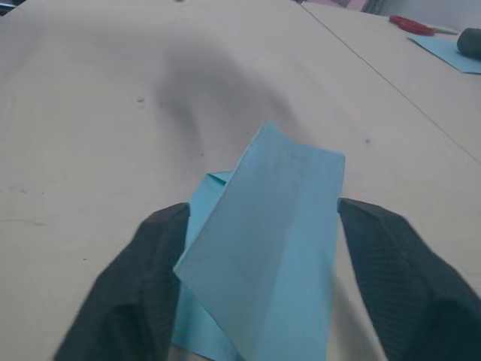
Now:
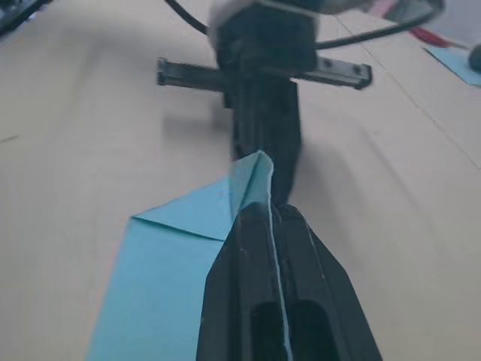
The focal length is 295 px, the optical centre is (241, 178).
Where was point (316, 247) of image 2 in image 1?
on the gripper
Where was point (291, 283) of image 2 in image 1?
on the gripper
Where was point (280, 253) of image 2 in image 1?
on the gripper
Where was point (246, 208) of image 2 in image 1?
on the gripper
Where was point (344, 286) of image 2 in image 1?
on the gripper
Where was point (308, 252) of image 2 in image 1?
on the gripper
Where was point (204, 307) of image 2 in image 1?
on the gripper
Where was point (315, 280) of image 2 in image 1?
on the gripper
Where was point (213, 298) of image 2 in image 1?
on the gripper
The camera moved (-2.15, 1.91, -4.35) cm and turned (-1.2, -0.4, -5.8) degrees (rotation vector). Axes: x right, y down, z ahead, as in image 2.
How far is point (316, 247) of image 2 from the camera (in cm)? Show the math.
In image 1: it moves with the camera, so can't triangulate
Depth by eye ≈ 6.9 cm
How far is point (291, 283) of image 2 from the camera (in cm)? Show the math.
In image 1: it moves with the camera, so can't triangulate
Depth by eye ≈ 6.2 cm
